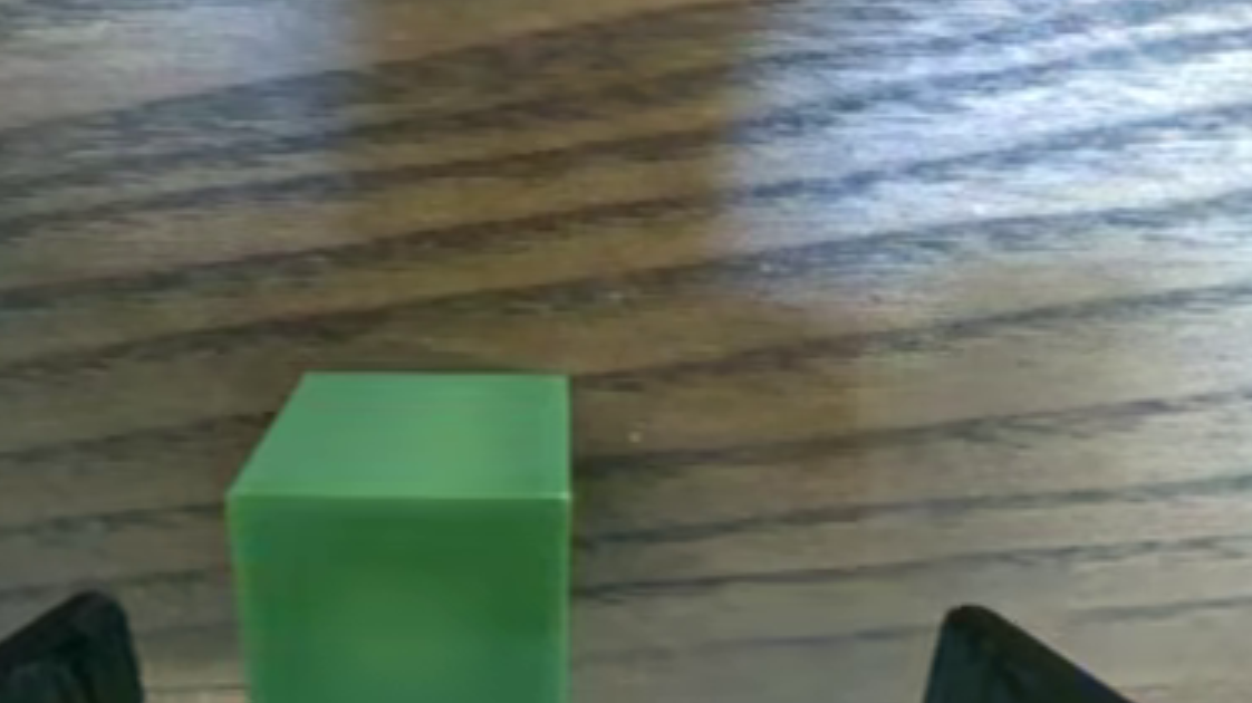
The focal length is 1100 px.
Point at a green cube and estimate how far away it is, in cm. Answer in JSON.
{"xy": [403, 570], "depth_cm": 8.5}
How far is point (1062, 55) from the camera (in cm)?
9.7
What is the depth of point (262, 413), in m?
0.109
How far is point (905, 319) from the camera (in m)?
0.105
